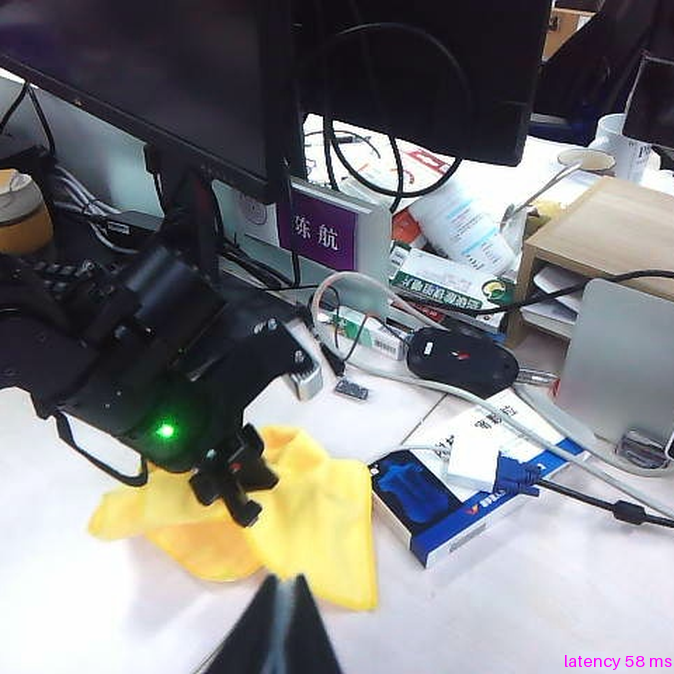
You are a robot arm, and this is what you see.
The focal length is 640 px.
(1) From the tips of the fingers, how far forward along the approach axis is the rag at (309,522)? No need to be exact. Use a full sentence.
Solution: The approach-axis offset between the TCP and the rag at (309,522) is 11 inches.
